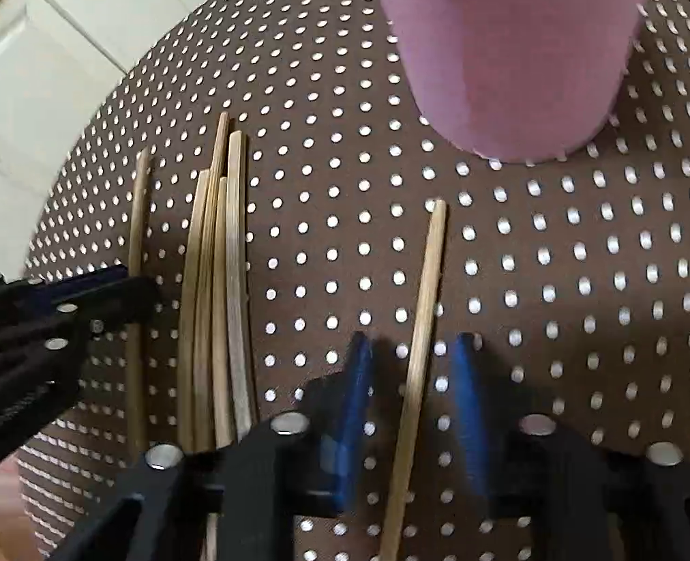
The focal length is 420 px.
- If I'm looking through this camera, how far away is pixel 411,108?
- Around 0.145 m
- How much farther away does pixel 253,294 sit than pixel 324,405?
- Around 0.062 m
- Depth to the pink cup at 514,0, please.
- Around 0.066 m
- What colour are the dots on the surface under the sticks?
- The dots are white.
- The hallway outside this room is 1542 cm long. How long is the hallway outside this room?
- The hallway is 1542 cm long.
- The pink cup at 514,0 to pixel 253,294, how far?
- Around 0.123 m
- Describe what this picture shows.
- Several thin wooden sticks lie on a dotted surface near a cup-like container, with black gripper fingers in the foreground.
